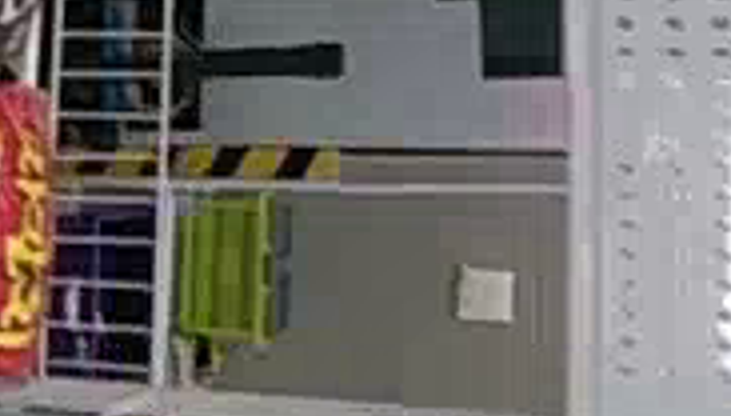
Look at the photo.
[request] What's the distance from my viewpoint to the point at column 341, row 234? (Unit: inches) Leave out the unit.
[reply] 88.8
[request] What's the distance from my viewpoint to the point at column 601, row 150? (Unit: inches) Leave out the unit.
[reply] 20.1
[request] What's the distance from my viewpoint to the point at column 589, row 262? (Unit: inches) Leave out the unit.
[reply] 20.1
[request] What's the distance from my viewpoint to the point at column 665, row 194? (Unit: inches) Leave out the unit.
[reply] 19.9
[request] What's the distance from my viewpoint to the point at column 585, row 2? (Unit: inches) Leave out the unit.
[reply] 20.4
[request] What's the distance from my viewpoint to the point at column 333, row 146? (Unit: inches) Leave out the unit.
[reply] 88.8
